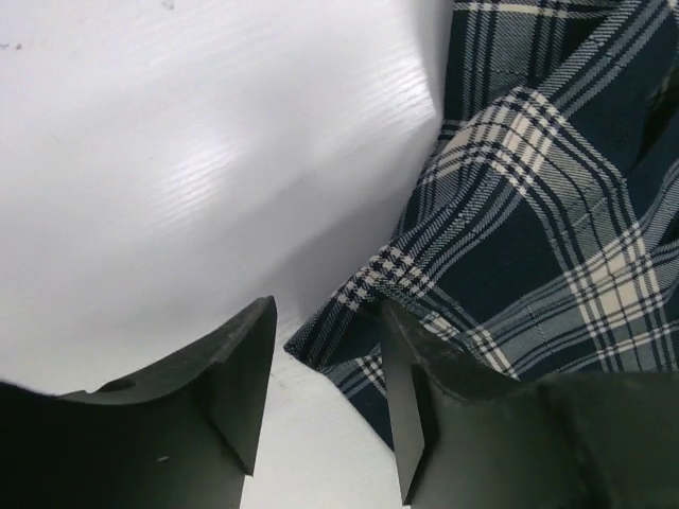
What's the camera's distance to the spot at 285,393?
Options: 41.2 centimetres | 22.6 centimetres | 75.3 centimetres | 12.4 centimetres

22.6 centimetres

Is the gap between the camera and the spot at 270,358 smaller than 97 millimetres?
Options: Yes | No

No

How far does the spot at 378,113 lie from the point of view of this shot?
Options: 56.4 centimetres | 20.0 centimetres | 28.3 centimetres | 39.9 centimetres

20.0 centimetres

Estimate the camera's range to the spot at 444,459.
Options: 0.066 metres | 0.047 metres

0.066 metres

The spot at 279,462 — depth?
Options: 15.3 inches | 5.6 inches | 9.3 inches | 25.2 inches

9.3 inches

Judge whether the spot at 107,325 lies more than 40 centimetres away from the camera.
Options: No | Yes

No

